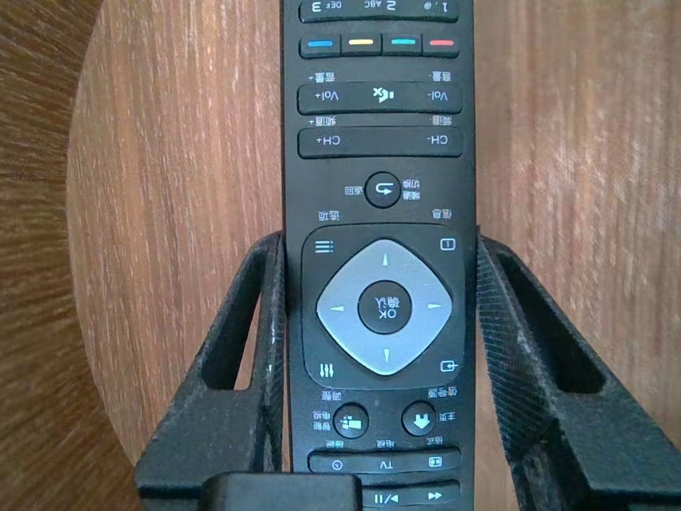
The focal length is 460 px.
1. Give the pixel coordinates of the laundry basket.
This image doesn't seem to have a laundry basket in it.
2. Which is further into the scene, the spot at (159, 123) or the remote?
The spot at (159, 123), I'd say.
